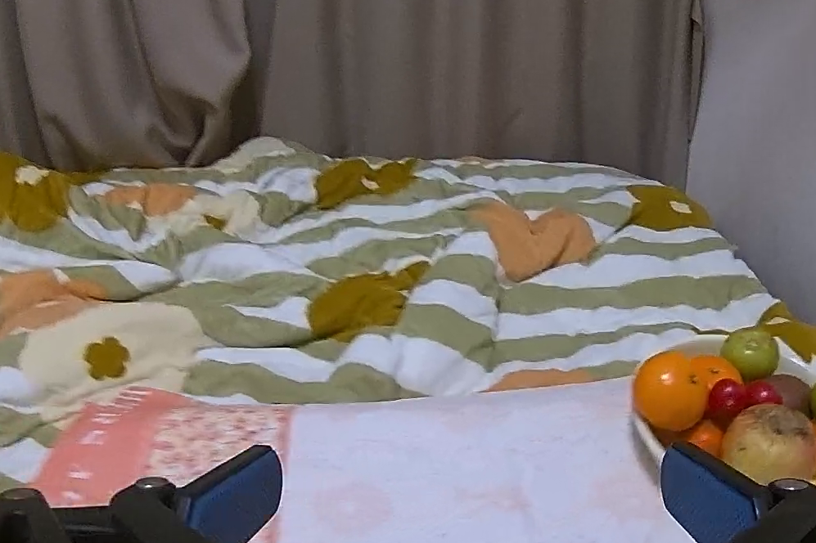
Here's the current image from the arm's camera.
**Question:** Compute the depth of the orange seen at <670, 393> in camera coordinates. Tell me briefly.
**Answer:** Close to 0.405 metres.

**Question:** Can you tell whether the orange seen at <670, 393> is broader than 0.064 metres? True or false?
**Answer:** False

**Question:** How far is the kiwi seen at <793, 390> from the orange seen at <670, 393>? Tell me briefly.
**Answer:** Approximately 0.127 metres.

